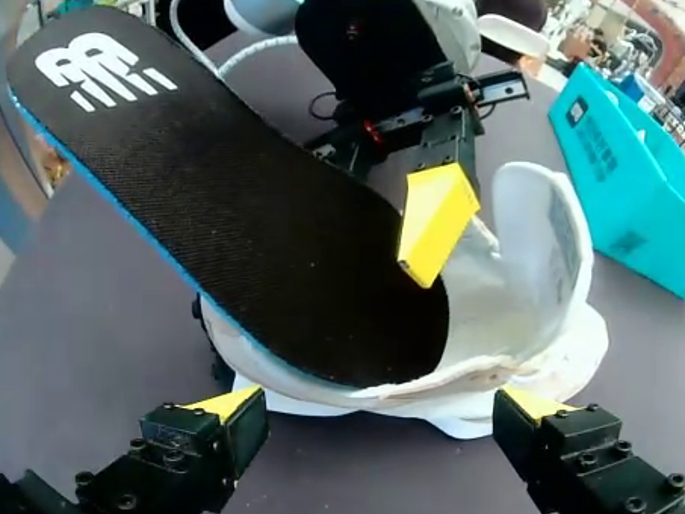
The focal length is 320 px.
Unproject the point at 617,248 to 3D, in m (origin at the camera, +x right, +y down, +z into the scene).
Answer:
(0.346, -0.017, 0.293)

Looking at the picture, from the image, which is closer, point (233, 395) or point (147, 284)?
point (233, 395)

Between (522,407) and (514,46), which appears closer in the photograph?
(522,407)

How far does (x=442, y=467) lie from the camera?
0.177 metres

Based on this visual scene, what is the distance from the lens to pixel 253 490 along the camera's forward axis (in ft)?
0.516

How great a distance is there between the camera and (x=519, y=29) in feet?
3.529

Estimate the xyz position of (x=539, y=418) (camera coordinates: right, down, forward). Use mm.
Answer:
(54, 45, 68)

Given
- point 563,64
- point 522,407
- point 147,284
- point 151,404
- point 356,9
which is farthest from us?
point 563,64

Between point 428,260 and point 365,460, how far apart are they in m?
0.148

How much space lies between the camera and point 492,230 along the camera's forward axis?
0.294 meters

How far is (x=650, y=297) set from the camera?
0.957 feet

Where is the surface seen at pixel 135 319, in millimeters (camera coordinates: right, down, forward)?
(-161, 44, 204)

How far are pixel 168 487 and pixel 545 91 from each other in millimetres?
880

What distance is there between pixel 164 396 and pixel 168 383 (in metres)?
0.011

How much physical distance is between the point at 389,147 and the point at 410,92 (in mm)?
33

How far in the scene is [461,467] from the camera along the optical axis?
177 millimetres

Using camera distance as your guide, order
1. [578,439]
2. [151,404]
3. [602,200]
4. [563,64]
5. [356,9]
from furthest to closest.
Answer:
[563,64], [602,200], [151,404], [356,9], [578,439]

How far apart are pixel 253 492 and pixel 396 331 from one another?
0.488 ft

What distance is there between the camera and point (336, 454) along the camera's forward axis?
17.8 centimetres

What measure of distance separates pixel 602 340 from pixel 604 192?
0.237 m

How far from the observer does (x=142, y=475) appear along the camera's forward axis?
0.047m

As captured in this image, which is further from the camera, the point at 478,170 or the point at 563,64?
the point at 563,64

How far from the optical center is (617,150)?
282 millimetres
